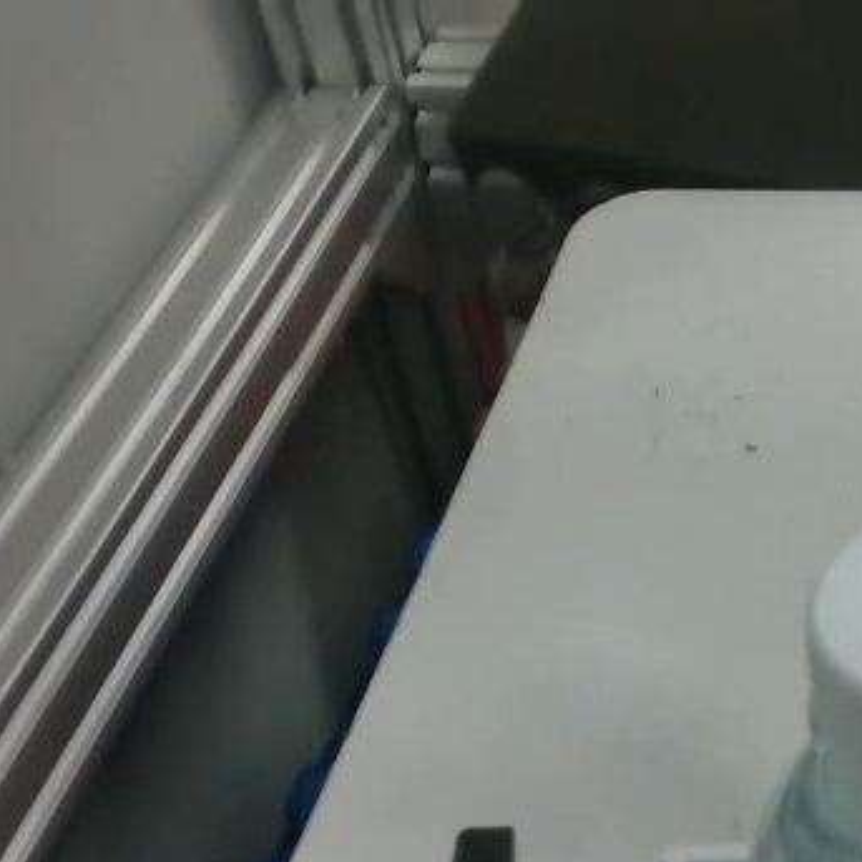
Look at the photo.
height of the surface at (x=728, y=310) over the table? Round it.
Roughly 0 cm

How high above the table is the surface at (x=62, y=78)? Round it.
Roughly 5 cm

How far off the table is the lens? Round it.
Roughly 31 cm

